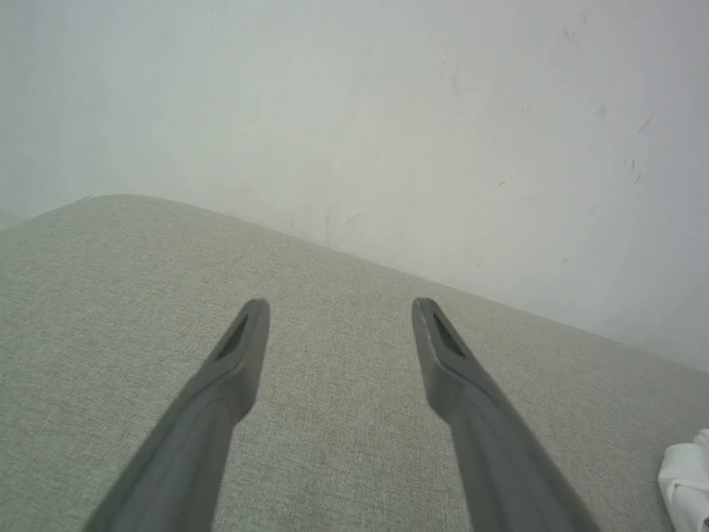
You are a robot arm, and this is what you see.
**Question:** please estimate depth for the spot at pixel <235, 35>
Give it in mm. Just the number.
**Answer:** 500

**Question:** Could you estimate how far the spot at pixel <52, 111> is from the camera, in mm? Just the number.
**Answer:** 593

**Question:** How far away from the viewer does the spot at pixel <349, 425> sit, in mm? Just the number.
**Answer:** 230

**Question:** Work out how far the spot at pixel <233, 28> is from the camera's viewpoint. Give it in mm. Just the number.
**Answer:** 496

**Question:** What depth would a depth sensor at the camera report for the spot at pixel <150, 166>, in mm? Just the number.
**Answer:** 616

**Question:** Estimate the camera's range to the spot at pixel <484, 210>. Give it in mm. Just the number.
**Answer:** 570

